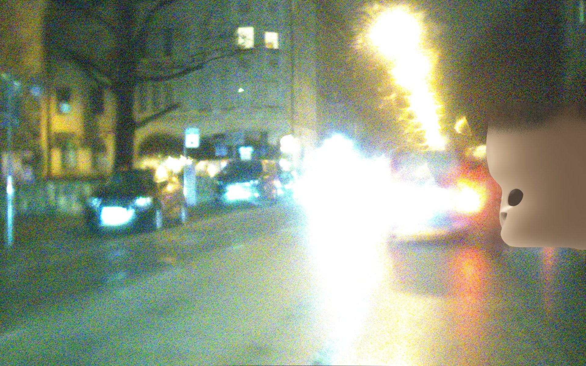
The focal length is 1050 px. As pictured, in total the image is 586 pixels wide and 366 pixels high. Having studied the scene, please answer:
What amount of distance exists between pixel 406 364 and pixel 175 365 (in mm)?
1838

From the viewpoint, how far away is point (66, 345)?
9.19 m

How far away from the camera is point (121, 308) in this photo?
11.4m

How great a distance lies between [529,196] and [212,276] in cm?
1299

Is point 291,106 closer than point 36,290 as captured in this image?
No

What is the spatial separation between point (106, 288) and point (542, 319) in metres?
5.54

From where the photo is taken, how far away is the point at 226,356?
859cm

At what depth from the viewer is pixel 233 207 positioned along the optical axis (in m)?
40.4

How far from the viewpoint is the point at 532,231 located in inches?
1005

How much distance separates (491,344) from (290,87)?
58685mm

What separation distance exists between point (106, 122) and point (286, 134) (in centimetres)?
1194

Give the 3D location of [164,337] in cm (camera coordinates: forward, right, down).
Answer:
(923, -111, 139)

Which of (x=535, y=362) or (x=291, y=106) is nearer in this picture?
(x=535, y=362)

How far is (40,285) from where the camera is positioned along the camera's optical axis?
1421cm

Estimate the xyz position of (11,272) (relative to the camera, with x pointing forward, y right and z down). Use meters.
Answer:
(16.21, -4.33, 1.44)

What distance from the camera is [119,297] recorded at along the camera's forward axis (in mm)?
12350

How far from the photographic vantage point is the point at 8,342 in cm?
922

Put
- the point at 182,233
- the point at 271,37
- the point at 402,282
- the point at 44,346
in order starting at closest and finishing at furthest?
the point at 44,346, the point at 402,282, the point at 182,233, the point at 271,37

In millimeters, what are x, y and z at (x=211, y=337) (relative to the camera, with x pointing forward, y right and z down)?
(9466, -722, 1423)

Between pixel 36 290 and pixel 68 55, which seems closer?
pixel 36 290

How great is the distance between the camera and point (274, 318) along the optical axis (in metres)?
10.8

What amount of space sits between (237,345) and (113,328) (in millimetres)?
1495

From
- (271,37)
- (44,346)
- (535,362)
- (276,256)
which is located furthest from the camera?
(271,37)
